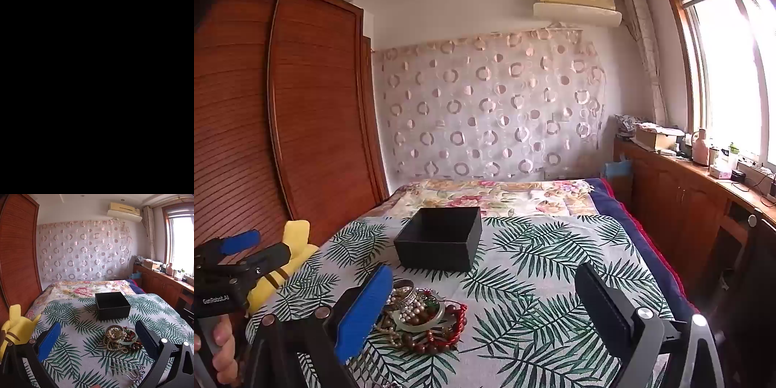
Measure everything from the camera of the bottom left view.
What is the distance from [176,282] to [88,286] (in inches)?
55.62

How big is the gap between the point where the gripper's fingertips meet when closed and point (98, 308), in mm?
222

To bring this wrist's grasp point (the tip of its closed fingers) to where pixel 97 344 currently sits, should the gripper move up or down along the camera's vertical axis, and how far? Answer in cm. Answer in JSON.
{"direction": "down", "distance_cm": 12.3}

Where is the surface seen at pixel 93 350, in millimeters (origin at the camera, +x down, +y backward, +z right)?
(174, -229, -12)

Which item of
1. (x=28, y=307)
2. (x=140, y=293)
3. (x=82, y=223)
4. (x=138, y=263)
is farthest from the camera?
(x=138, y=263)

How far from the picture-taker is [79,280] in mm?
2268

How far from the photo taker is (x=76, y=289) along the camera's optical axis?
1.351 meters

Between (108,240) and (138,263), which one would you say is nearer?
(108,240)

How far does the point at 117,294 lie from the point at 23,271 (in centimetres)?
103.6

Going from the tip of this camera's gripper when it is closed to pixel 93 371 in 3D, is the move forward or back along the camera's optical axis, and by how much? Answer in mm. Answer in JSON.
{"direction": "forward", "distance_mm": 38}

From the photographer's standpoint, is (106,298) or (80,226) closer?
(106,298)

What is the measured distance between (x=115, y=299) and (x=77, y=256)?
1.873 m

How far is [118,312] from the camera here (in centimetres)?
33.9

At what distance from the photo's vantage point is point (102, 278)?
7.651 feet

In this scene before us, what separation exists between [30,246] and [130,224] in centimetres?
229.2

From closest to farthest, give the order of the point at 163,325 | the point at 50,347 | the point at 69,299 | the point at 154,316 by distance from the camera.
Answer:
the point at 50,347 → the point at 163,325 → the point at 154,316 → the point at 69,299

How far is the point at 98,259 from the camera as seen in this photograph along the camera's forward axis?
2122mm

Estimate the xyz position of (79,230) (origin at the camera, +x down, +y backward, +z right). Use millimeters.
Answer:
(-1418, -1763, -403)

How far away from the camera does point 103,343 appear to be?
9.78 inches

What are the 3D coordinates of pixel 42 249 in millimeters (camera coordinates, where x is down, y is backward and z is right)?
(-1034, -1780, -1318)

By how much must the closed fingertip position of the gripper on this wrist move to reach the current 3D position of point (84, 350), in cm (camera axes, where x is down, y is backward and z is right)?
(13.4, -9.8, -3.8)

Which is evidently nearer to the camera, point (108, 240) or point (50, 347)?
point (50, 347)

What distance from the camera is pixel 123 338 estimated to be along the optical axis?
0.837ft

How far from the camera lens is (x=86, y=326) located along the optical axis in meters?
0.320

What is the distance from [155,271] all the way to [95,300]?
5.370ft

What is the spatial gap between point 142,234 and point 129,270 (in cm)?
114.6

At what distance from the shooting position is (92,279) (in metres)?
2.311
